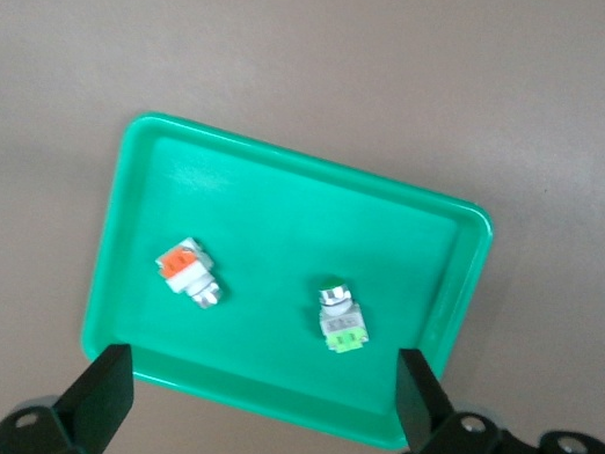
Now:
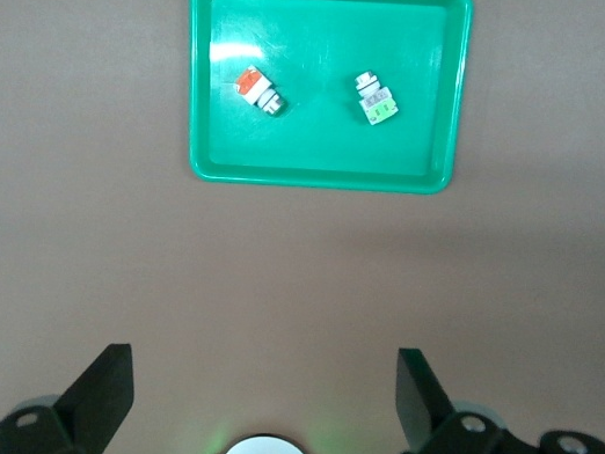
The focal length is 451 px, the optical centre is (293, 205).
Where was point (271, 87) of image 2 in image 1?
[209, 272]
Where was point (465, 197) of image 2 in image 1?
hidden
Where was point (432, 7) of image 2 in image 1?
[441, 217]
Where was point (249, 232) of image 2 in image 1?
[145, 433]
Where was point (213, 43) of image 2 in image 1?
[146, 194]
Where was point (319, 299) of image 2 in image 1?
out of view
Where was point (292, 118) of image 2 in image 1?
[230, 311]
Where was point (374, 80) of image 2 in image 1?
[346, 298]
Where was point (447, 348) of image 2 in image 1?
out of view
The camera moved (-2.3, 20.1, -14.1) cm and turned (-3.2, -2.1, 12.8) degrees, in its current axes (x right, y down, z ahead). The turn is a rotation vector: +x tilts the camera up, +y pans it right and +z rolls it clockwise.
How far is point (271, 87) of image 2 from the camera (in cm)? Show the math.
Match in image 1: (209, 272)
Lens distortion: small
With the camera's turn undone = (209, 272) rotated by (3.2, 2.1, -12.8) degrees = (240, 261)
Parallax in y = 261 - 87 = 174 px
Pixels from centre = 261 - 205 = 56 px
Depth = (focal length × move down - pixels from centre × move ahead) / parallax = (451 × 20.1 - 56 × (-14.1)) / 174 = (9065.1 - (-789.6)) / 174 = 9854.7 / 174 = 56.6 cm
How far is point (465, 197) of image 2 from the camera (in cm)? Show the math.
Match in image 1: hidden, so can't triangulate
Estimated depth ≈ 60.6 cm
